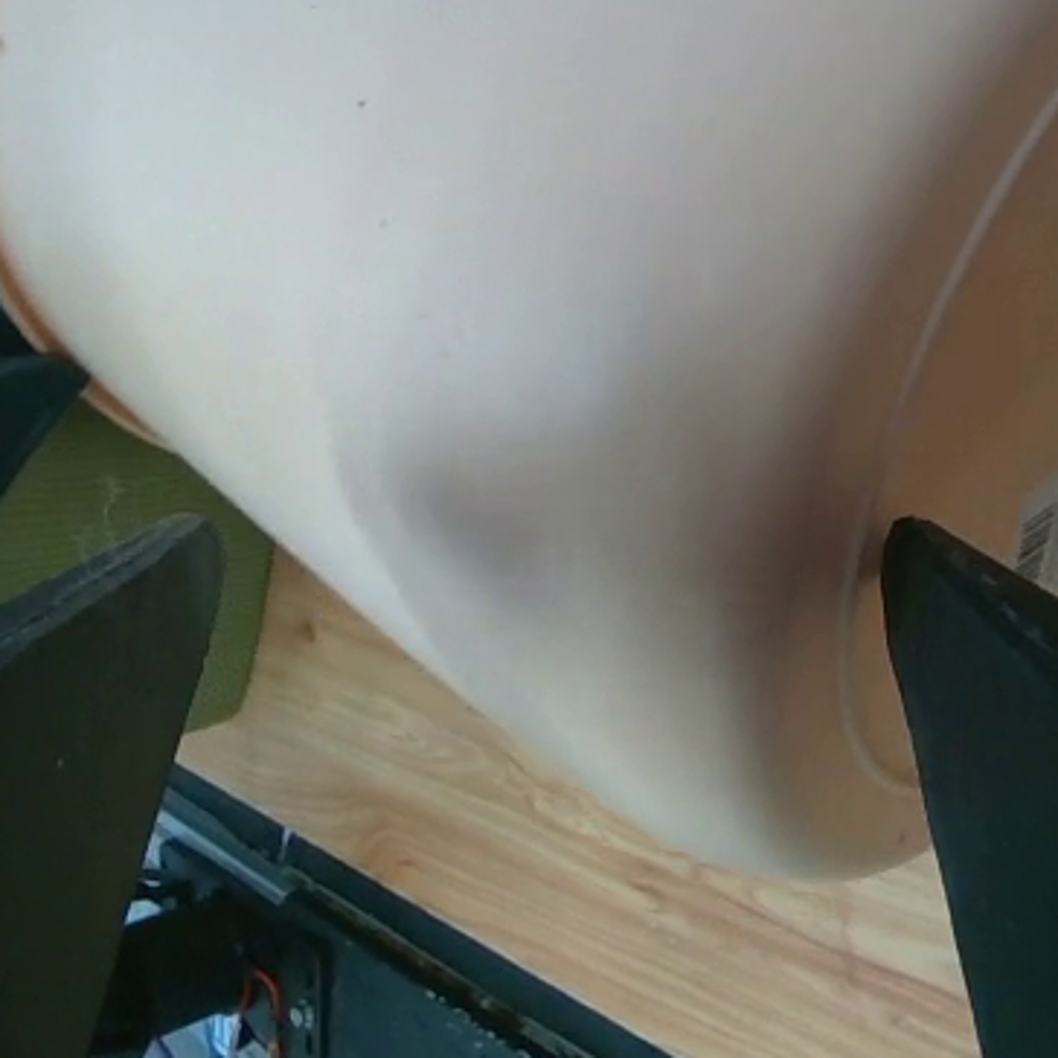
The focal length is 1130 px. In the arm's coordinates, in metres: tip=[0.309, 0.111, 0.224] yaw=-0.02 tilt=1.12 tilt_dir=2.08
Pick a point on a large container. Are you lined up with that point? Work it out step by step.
Large container: at (623, 158)
Spot straight below the gripper: (544, 545)
Offset right in the picture ≈ 0.024 m
Offset up in the picture ≈ 0.045 m
Picture right, in the arm's axes = (cos(yaw), sin(yaw)) = (cos(-0.02), sin(-0.02)) = (1.000, -0.020)
Picture up, in the arm's axes = (-sin(yaw), cos(yaw)) = (0.020, 1.000)
Move = offset right × picture right + offset up × picture up = 0.024 × (1.000, -0.020) + 0.045 × (0.020, 1.000) = (0.025, 0.045) m
Goal = tip + move = (0.309, 0.111) + (0.025, 0.045) = (0.334, 0.156) m
Length of the move = √(0.025² + 0.045²) = 0.051 m
Lined up (within 0.02 m)? 0.051 ≥ 0.02, so no
